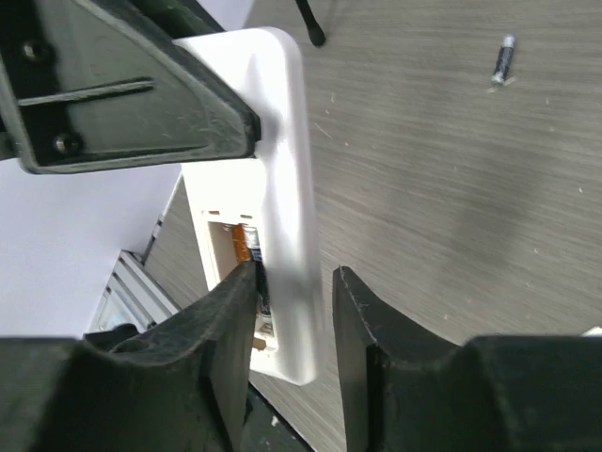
**Taking depth into account, what's the distance between the spot at pixel (95, 337) and the spot at pixel (282, 176)?**
41.8 cm

**The spot at pixel (95, 337) — depth?**
45.1 cm

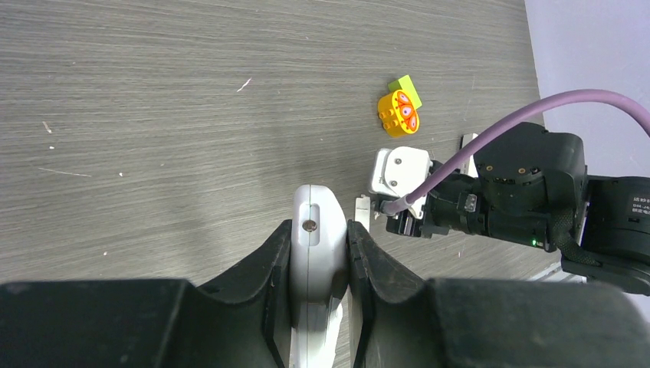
**Taking depth into account, what's the distance between the spot at pixel (371, 282) and the spot at pixel (215, 106)?**
32.7 cm

**The spot at pixel (490, 169) — depth?**
24.7 cm

